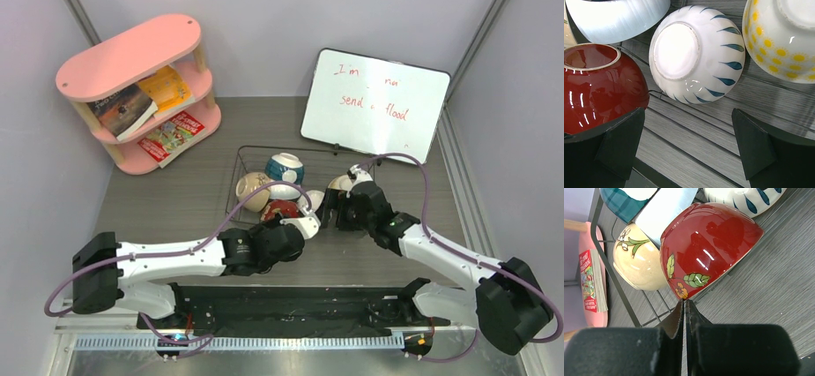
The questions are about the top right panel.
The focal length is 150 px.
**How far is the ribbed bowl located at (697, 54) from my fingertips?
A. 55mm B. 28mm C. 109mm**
A

